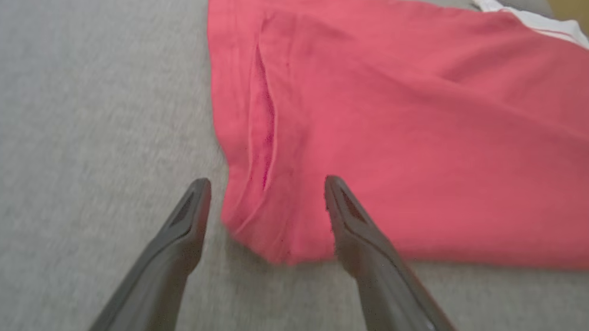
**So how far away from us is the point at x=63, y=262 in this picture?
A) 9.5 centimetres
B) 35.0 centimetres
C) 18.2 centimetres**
A

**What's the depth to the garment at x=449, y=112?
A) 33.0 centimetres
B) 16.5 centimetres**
B

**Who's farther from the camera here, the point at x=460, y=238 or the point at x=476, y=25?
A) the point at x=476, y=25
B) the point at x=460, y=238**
A

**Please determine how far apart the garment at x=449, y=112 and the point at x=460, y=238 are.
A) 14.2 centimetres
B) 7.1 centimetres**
B

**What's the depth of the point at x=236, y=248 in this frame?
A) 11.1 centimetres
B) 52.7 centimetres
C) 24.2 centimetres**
A

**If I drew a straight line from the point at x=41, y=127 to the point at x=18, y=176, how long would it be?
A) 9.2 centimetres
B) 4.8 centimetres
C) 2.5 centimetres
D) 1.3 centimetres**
C

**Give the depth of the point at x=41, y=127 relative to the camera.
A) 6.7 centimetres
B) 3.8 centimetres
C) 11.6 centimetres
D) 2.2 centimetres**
C

